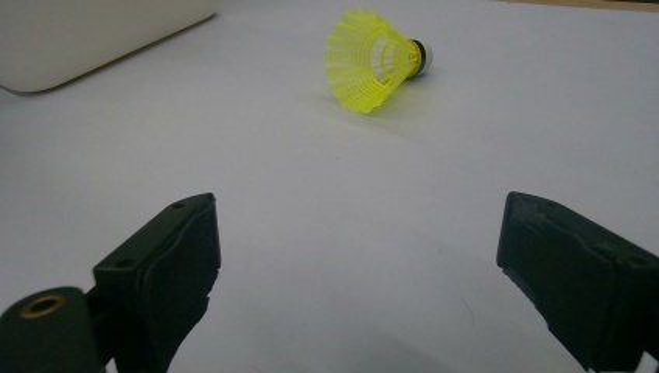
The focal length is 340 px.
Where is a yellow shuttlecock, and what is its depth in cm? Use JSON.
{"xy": [373, 58], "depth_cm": 25.6}
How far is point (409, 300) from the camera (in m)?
0.138
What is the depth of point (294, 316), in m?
0.137
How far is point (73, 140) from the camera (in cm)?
24.1
